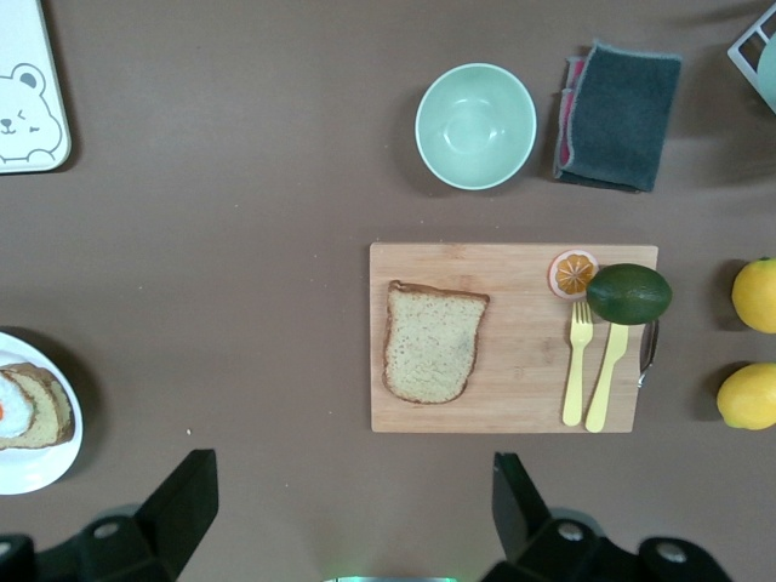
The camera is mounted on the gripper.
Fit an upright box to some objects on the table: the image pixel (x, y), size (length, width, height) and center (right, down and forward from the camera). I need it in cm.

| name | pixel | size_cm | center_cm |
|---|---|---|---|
| dark green cloth | [618, 119] | [14.1, 10.8, 3.7] | [24.4, -18.2, 49.3] |
| mint green bowl | [475, 124] | [11.9, 11.7, 4.7] | [8.8, -16.9, 49.4] |

